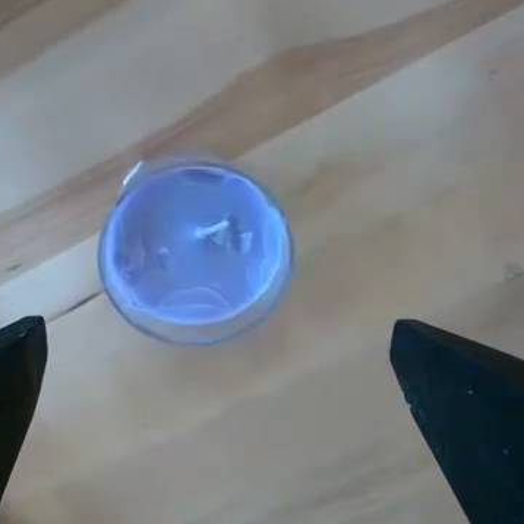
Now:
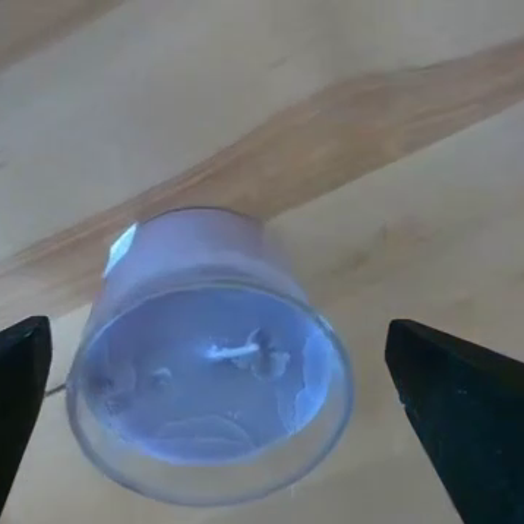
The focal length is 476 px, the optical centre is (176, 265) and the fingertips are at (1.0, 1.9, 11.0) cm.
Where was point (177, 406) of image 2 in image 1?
[175, 279]
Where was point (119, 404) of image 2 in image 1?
[133, 278]
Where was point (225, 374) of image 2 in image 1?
[208, 251]
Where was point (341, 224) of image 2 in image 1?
[292, 158]
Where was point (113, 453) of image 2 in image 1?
[134, 314]
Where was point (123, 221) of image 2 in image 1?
[132, 161]
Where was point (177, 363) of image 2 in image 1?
[173, 243]
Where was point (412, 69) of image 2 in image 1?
[332, 41]
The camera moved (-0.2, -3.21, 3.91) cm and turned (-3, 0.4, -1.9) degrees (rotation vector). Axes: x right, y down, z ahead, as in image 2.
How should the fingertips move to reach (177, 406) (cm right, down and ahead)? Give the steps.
In image 1: (175, 279)
Lens distortion: small
With the camera's turn undone = (175, 279) rotated by (3, -0.4, 1.9) degrees = (172, 254)
Shift in y = 254 - 406 = -152 px
Pixels from centre = 254 - 265 = -11 px
Depth = (focal length * move down - pixels from centre * move ahead) / shift = (476 * (-3.21) - (-11) * 3.91) / (-152) = (-1527.96 - (-43.01)) / (-152) = -1484.95 / (-152) = 9.8 cm
Right of the camera = (x - centre x) * depth / focal length = (177 - 176) * 9.8 / 476 = 0.0 cm
Down from the camera = (y - centre y) * depth / focal length = (406 - 265) * 9.8 / 476 = 2.9 cm
From the fingertips = (right, down, depth) - fingertips = (0.0, 2.9, 9.8) - (1.0, 1.9, 11.0) = (-1.0, 1.0, -1.2) cm
Between the fingers? yes
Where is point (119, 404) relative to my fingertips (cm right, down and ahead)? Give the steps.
In image 1: (133, 278)
Lens distortion: small
With the camera's turn undone = (133, 278) rotated by (3, -0.4, 1.9) degrees = (130, 252)
Shift in y = 252 - 404 = -152 px
Pixels from centre = 252 - 265 = -13 px
Depth = (focal length * move down - pixels from centre * move ahead) / shift = (476 * (-3.21) - (-13) * 3.91) / (-152) = (-1527.96 - (-50.83)) / (-152) = -1477.13 / (-152) = 9.7 cm
Right of the camera = (x - centre x) * depth / focal length = (119 - 176) * 9.7 / 476 = -1.2 cm
Down from the camera = (y - centre y) * depth / focal length = (404 - 265) * 9.7 / 476 = 2.8 cm
From the fingertips = (right, down, depth) - fingertips = (-1.2, 2.8, 9.7) - (1.0, 1.9, 11.0) = (-2.2, 0.9, -1.3) cm
Between the fingers? maybe
